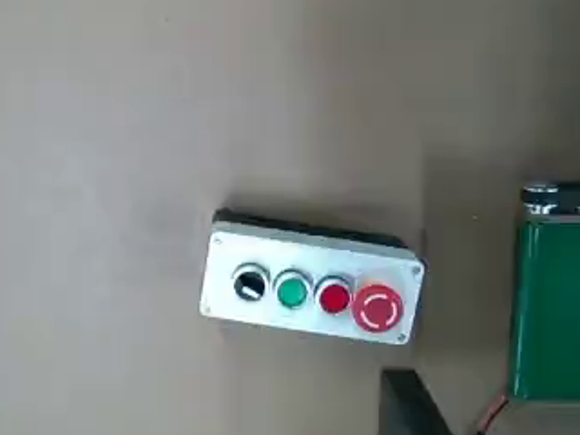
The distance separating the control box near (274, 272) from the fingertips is 40.4 centimeters.
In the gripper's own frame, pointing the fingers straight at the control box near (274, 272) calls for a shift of 4.8 centimeters to the right and 9.5 centimeters down.
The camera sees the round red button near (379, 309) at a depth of 53.7 centimeters.
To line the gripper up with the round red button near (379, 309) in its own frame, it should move 12.8 centimeters to the right and 11.7 centimeters down.
